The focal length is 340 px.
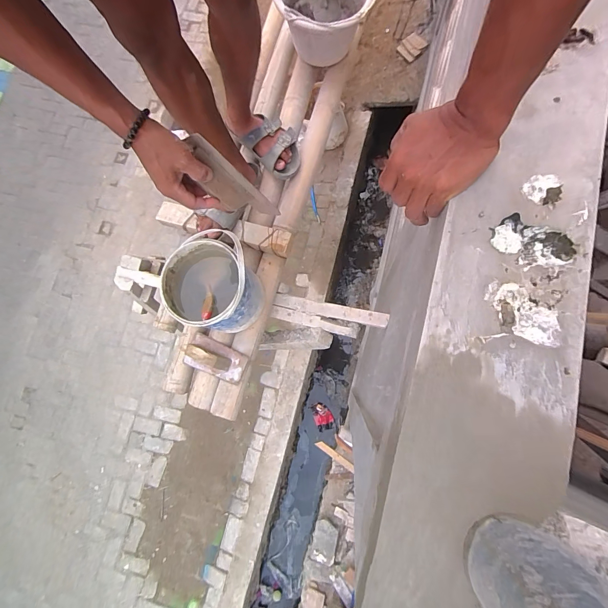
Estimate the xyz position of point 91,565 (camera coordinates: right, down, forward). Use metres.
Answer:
(-1.181, 1.457, 1.877)

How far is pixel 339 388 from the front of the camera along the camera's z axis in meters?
2.345

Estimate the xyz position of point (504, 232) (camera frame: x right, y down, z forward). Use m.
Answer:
(0.192, -0.069, 0.324)

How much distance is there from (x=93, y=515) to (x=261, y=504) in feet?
3.205

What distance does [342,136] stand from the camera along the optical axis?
230.9 centimetres

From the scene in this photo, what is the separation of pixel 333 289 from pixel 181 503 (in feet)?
5.413

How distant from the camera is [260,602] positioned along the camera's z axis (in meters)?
2.031

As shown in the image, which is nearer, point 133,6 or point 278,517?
point 133,6

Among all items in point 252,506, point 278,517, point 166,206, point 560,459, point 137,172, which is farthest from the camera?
point 137,172

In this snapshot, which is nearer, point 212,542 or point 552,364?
point 552,364

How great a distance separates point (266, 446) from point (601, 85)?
2.060 m

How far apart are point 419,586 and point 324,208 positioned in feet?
7.234

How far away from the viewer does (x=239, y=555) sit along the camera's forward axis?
1.864 meters

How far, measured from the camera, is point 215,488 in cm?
199.7

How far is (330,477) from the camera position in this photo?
1.871 meters

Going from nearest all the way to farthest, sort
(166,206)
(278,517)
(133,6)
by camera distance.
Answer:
(133,6) < (166,206) < (278,517)

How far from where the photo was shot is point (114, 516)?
1966 millimetres

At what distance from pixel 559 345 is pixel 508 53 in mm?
238

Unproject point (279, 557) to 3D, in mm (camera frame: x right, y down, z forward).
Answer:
(-151, 1571, 2094)

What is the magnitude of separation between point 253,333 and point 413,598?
0.627 meters

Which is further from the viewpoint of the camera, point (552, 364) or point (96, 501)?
point (96, 501)

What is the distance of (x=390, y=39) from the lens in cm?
228.0

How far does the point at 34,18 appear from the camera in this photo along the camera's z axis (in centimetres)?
33.9
